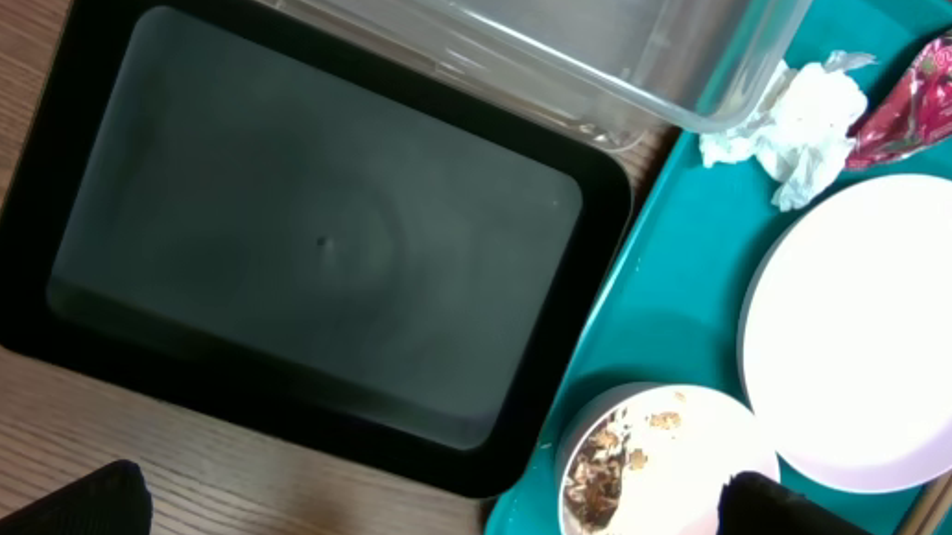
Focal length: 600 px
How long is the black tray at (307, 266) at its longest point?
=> about 28.0 cm
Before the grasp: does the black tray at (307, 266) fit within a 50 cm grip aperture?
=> yes
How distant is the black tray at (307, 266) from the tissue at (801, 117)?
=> about 27.1 cm
